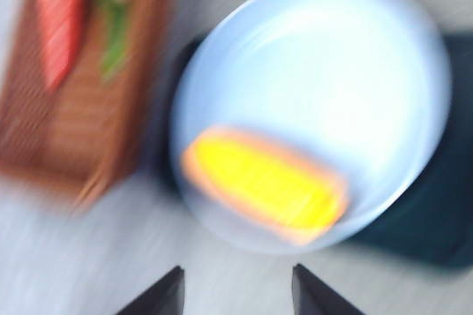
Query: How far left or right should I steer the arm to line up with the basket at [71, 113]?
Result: 18.3cm left
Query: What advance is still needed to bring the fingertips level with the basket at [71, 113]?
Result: 33.6cm
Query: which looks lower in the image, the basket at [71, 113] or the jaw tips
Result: the jaw tips
